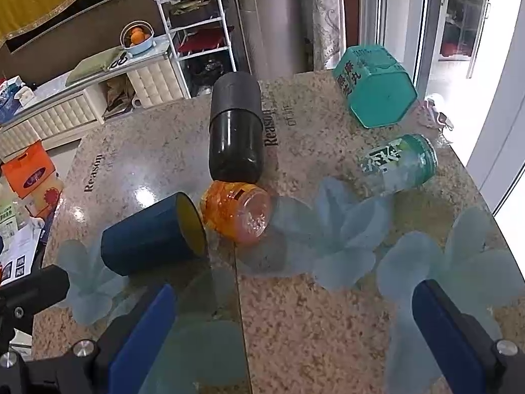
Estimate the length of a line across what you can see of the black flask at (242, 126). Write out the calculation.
Real size ≈ 7.1 cm
Edges: (209, 126), (262, 127)
Size in the image = √((262 − 209)² + (127 − 126)²) = 53 px
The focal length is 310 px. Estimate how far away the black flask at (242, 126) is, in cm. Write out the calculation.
Distance = focal length × real size ÷ size in the image = 310 × 7.1 ÷ 53 = 41.5 cm
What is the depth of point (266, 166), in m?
0.425
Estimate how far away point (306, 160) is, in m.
0.424
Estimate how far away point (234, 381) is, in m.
0.261
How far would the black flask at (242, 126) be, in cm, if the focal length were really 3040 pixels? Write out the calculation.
Distance = focal length × real size ÷ size in the image = 3040 × 7.1 ÷ 53 = 407.2 cm
